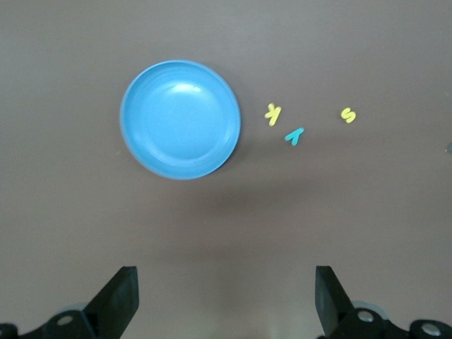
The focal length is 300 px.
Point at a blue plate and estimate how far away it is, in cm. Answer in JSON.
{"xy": [180, 116], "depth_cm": 51.7}
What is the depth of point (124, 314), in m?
0.135
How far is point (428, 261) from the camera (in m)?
0.592
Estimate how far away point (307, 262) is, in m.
0.593
